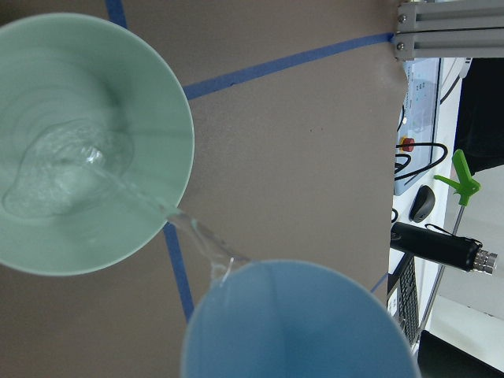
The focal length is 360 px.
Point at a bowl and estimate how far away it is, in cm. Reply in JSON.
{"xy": [169, 197], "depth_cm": 21.4}
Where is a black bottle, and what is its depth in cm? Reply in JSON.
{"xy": [441, 246], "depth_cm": 83.0}
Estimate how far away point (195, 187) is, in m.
0.283
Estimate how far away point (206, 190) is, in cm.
29.1
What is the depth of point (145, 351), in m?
0.278
